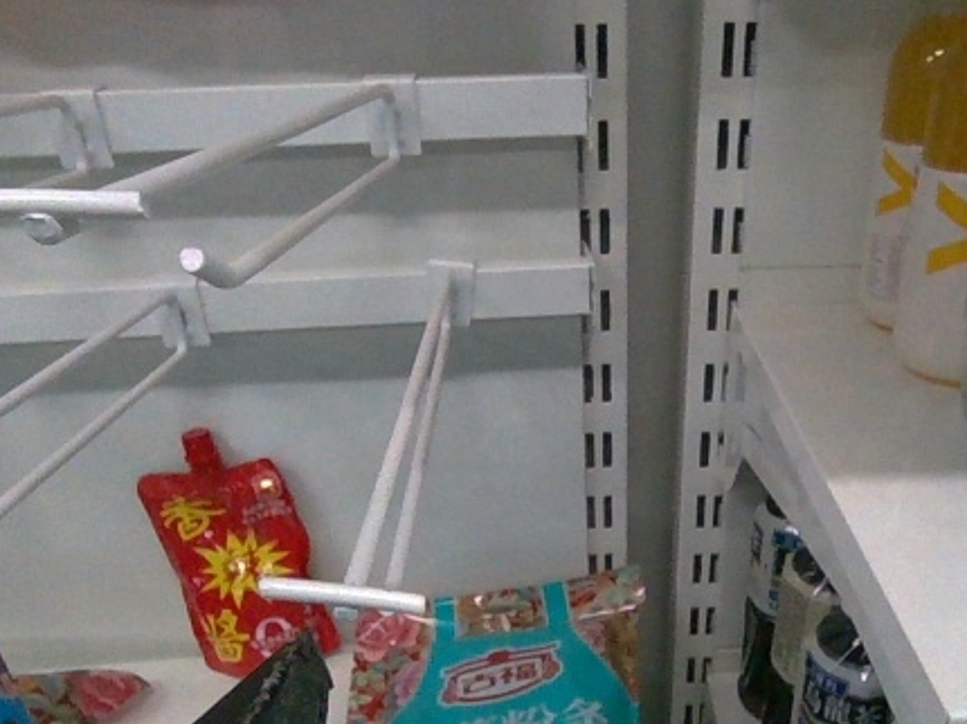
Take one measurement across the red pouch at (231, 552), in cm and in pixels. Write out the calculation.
Physical size ≈ 8.5 cm
Endpoints: (178, 574), (303, 524)
Size in the image = √((303 - 178)² + (574 - 524)²) = 135 px
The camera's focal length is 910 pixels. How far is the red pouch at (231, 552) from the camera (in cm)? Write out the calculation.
Distance = focal length × physical size / size in the image = 910 × 8.5 / 135 = 57.3 cm
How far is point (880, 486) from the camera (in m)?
0.369
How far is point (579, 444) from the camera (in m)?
0.599
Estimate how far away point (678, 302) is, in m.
0.578
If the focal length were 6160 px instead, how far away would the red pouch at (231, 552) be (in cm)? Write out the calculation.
Distance = focal length × physical size / size in the image = 6160 × 8.5 / 135 = 387.9 cm
